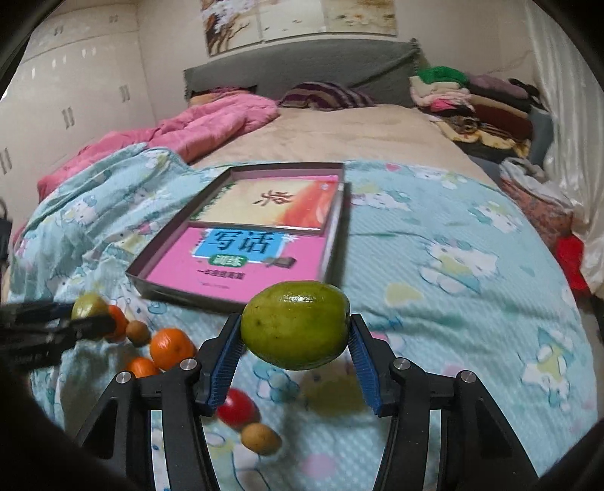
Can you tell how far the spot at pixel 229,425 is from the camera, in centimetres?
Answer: 12.9 cm
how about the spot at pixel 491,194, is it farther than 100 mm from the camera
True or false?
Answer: true
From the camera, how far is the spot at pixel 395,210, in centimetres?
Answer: 29.9 cm
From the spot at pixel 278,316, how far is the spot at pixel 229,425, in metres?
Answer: 0.109 m
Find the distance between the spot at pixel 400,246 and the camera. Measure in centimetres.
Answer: 24.1 cm
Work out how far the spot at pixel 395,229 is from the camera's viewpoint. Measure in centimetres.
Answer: 26.5 cm
